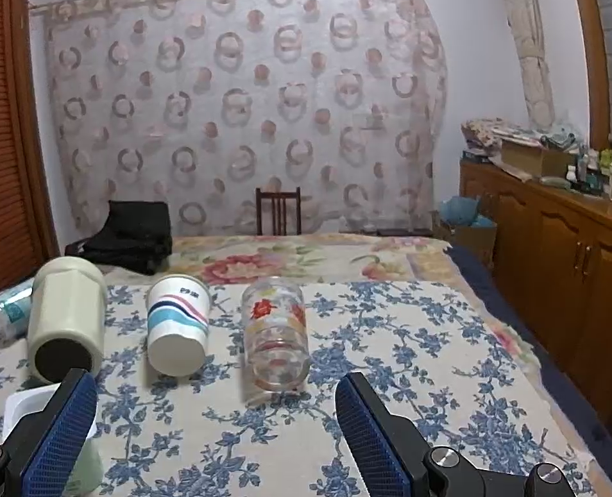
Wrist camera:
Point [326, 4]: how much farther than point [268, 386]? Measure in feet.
5.1

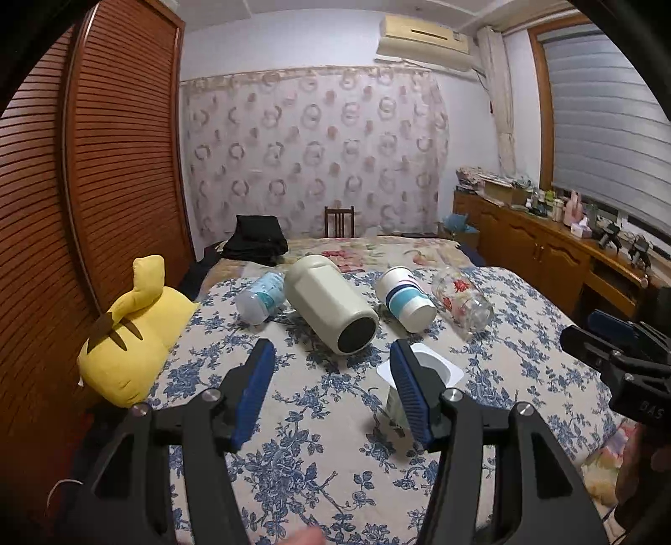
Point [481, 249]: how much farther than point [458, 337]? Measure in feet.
4.8

